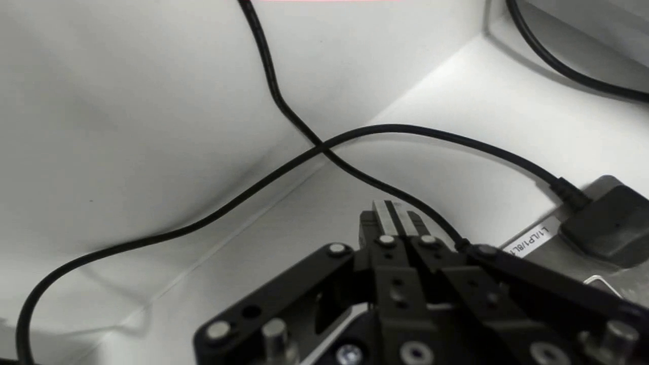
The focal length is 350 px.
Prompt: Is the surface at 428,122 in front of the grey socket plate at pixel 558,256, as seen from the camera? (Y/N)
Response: N

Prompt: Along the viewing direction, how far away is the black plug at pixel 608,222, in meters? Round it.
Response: About 0.22 meters.

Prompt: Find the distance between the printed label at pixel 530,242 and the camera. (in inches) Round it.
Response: 10 inches.

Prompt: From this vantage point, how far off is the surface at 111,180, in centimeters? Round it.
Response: It's about 26 centimeters away.

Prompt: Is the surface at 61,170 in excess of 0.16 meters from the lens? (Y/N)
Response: Y

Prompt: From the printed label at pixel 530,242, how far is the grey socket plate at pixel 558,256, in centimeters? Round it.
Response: ~2 centimeters

